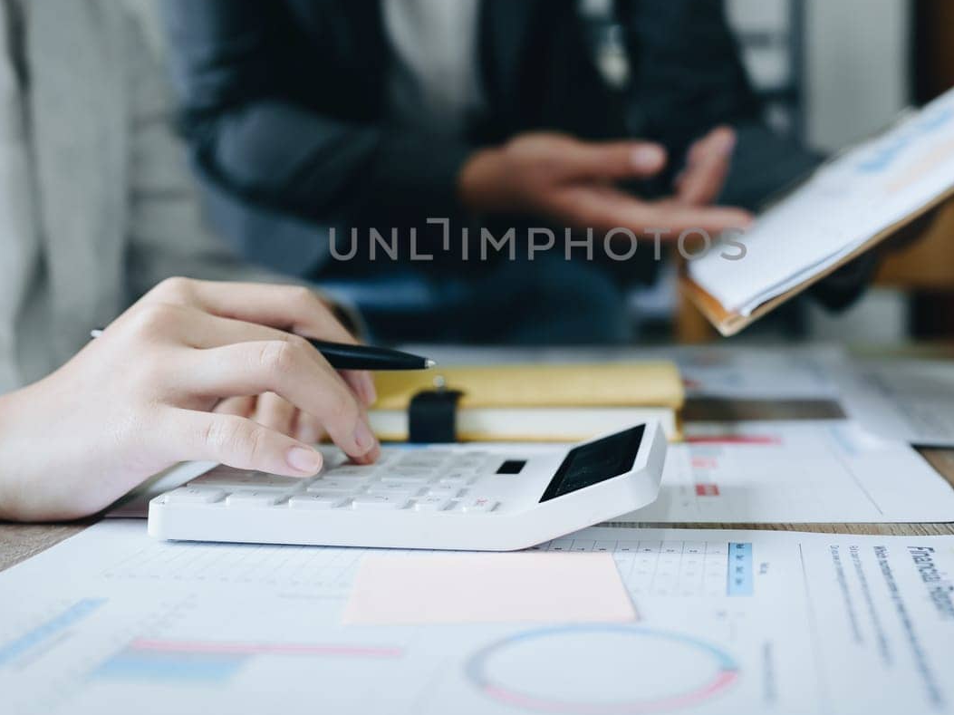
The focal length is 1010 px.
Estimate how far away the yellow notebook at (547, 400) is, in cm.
53.5
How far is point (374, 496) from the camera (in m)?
0.380
